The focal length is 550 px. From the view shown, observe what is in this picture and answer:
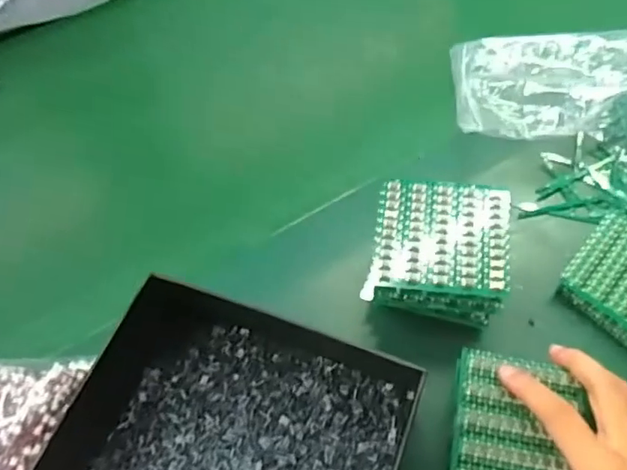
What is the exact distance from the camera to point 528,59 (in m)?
0.496

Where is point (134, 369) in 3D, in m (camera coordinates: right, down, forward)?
(-0.113, 0.086, 0.373)

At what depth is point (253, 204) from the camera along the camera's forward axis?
2.393 feet

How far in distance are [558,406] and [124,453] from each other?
26.4 cm

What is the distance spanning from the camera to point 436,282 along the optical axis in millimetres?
353

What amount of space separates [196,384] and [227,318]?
0.154 feet

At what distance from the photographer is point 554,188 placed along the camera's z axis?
0.457m

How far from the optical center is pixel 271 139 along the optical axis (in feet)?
2.441

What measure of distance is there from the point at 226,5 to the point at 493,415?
57.5 cm

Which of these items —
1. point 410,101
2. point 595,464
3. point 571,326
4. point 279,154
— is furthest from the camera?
point 410,101

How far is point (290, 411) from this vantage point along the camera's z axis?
35.9cm

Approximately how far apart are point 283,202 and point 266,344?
387mm

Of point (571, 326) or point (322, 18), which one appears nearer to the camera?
point (571, 326)

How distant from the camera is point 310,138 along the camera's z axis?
0.781 m

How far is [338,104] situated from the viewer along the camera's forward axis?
81.1 cm

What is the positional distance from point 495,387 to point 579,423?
0.190ft

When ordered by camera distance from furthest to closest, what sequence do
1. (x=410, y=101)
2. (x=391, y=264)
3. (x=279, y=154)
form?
(x=410, y=101), (x=279, y=154), (x=391, y=264)

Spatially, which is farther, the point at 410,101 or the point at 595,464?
the point at 410,101

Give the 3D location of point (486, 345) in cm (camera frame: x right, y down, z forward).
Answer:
(13.2, 8.3, 40.8)

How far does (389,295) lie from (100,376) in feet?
0.595

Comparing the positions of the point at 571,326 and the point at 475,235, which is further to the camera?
the point at 571,326

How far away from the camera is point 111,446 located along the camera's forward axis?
0.364 metres

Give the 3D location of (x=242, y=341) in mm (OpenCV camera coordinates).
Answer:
(-46, 72, 387)
